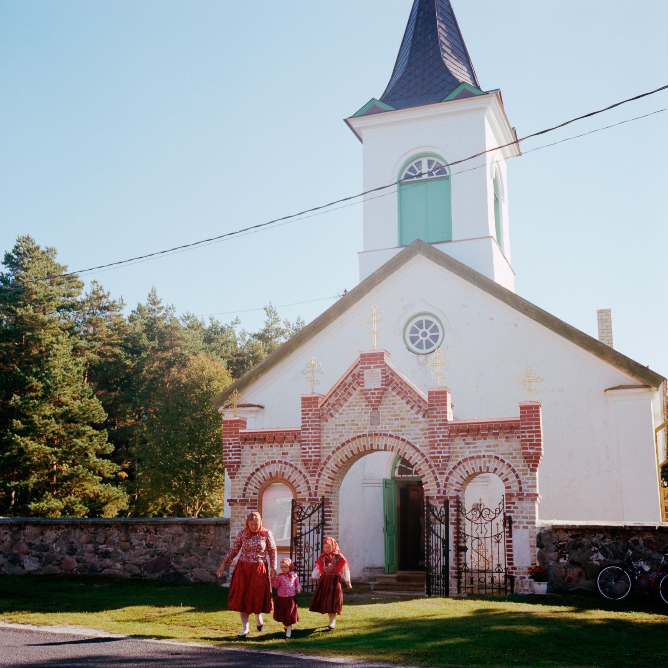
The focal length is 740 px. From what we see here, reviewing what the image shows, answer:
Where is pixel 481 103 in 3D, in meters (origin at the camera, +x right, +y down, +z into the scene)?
(4.20, -6.55, 21.08)

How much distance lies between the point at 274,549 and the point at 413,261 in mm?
9841

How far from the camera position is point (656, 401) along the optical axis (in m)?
16.4

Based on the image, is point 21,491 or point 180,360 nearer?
point 21,491

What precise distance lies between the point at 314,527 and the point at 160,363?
109 feet

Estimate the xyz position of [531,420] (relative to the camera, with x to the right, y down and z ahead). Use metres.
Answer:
(3.38, 1.48, 12.66)

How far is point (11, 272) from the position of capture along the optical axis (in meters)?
39.6

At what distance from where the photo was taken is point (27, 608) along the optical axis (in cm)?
1166

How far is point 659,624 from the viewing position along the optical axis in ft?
33.4

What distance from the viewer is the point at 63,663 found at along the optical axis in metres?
7.85

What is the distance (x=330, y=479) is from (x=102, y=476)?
24286 mm

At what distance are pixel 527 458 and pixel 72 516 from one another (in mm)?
24722

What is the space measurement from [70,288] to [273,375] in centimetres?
2914

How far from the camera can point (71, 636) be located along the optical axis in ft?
31.2

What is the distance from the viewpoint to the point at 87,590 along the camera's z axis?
44.5ft

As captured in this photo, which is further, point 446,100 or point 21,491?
point 21,491

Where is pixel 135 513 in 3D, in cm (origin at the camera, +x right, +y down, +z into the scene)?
(-1036, 938, 3869)

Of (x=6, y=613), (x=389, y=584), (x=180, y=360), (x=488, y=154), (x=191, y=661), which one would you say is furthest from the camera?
(x=180, y=360)

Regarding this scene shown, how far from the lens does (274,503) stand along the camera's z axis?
60.6 feet

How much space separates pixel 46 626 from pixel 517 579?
7.52 m

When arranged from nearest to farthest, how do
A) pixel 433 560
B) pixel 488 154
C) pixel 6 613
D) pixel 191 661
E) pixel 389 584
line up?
pixel 191 661 → pixel 6 613 → pixel 433 560 → pixel 389 584 → pixel 488 154

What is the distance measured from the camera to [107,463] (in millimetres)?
34531

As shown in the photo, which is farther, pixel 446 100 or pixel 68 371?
pixel 68 371
